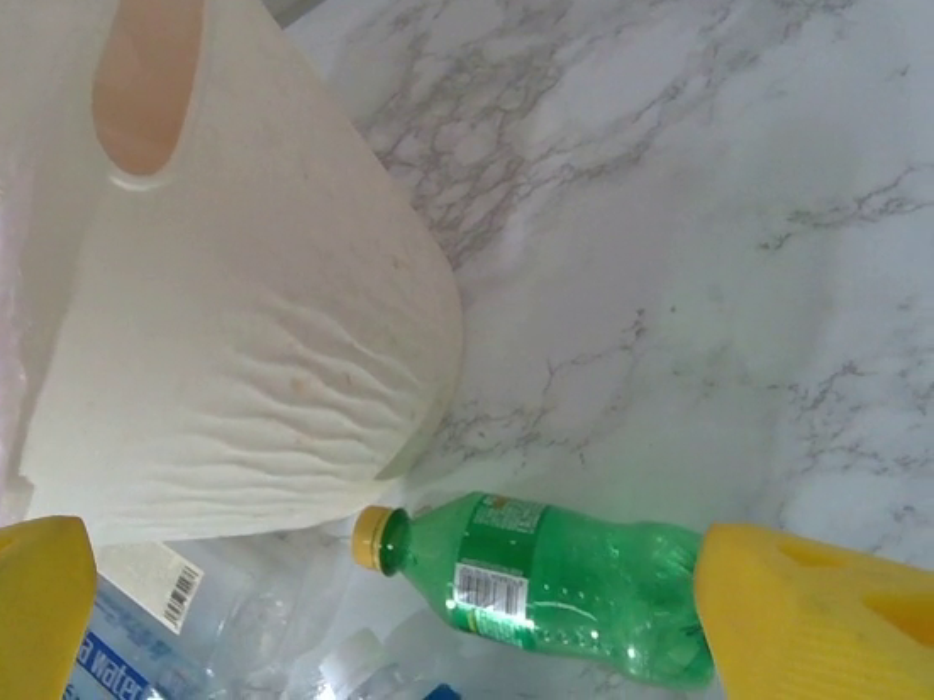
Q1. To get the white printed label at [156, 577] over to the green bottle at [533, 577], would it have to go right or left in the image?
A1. right

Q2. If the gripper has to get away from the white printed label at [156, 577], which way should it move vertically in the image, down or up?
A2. up

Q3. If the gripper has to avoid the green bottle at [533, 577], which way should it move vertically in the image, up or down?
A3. up

